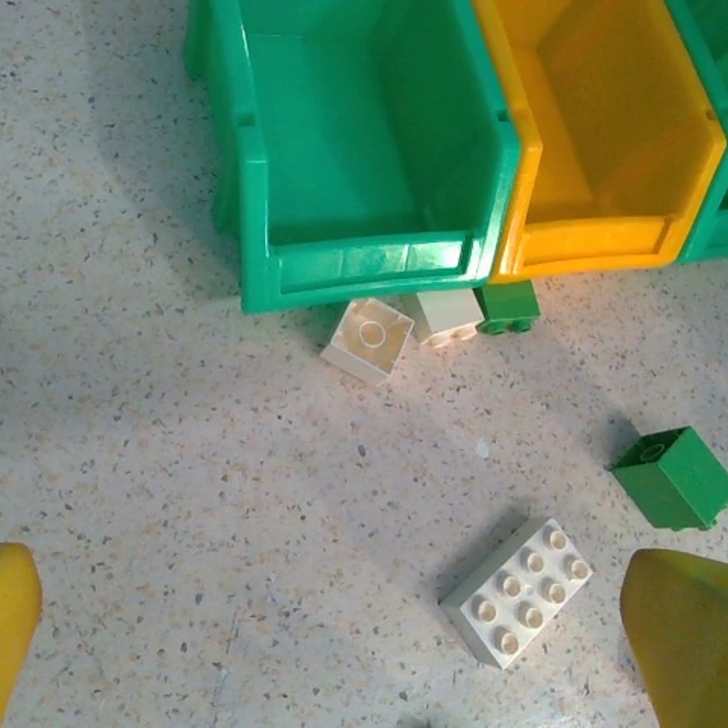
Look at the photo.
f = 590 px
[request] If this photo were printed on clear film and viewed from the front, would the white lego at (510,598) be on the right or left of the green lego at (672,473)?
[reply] left
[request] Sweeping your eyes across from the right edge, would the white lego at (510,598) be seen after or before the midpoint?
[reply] before
